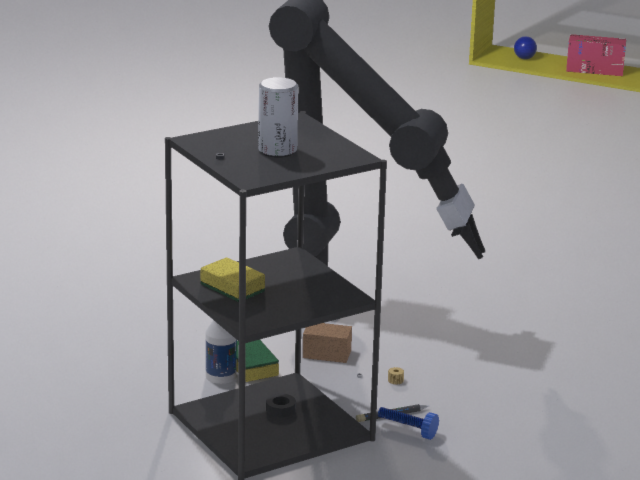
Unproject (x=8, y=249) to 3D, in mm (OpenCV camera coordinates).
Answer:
(-687, 21, 3946)

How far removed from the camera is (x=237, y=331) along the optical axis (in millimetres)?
3015

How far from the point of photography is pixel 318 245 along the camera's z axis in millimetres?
3605

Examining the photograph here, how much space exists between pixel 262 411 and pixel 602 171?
4.848 feet

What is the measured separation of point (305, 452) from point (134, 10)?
267.4 centimetres

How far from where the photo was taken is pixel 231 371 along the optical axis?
134.57 inches

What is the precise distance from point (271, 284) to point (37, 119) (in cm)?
167.9

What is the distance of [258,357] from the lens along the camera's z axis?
11.310 ft

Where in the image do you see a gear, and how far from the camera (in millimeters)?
(395, 375), 3423 millimeters

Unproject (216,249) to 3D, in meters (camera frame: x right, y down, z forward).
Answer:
(-0.230, 0.021, 3.971)

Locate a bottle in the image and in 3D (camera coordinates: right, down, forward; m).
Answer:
(220,355), at (-0.189, 0.219, 3.394)

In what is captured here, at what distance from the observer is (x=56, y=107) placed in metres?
4.761

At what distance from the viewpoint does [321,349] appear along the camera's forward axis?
137.93 inches

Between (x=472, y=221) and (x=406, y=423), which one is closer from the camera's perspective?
(x=406, y=423)

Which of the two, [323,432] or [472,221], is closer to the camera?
[323,432]

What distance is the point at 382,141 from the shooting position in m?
4.591

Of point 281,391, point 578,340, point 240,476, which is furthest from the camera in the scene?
point 578,340

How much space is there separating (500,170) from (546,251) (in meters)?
0.476

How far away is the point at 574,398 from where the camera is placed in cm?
339.9
